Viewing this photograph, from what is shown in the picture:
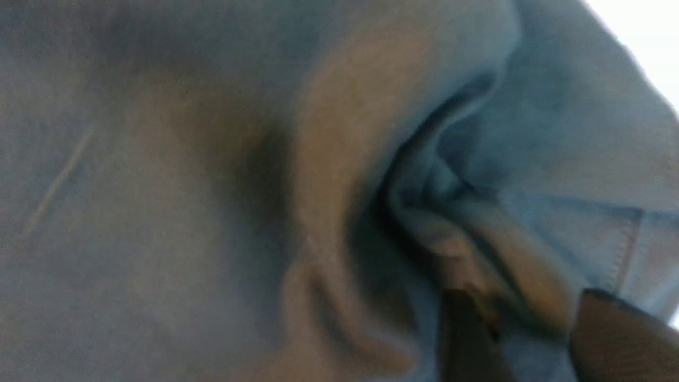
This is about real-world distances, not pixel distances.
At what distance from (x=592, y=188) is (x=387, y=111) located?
0.230 ft

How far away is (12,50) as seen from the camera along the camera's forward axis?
0.11 meters

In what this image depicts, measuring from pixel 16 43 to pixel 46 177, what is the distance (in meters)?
0.03

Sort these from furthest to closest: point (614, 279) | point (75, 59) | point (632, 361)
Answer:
point (614, 279), point (75, 59), point (632, 361)

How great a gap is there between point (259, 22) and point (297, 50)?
0.034 feet

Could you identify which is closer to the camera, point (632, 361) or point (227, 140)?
point (632, 361)

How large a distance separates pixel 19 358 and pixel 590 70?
17.3 centimetres

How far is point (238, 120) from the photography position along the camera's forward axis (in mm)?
118

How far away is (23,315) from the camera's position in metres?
0.13

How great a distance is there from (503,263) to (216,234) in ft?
0.25

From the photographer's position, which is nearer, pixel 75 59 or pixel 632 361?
pixel 632 361

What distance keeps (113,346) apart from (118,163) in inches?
2.10

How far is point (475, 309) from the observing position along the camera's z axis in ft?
0.33

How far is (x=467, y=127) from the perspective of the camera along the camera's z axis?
0.408 ft

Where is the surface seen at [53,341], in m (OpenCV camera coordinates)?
(-0.083, 0.040, 0.135)

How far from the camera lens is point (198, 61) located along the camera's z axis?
11.1 cm

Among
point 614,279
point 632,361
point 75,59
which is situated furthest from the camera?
point 614,279

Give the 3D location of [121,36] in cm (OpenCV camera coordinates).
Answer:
(-5.1, -3.7, 10.8)

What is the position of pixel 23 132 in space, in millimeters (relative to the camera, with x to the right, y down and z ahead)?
(-78, -16, 116)

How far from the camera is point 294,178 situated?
0.12 m

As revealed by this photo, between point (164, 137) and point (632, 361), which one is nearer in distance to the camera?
point (632, 361)

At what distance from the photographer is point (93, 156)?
0.12 m

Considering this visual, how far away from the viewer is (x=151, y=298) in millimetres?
131
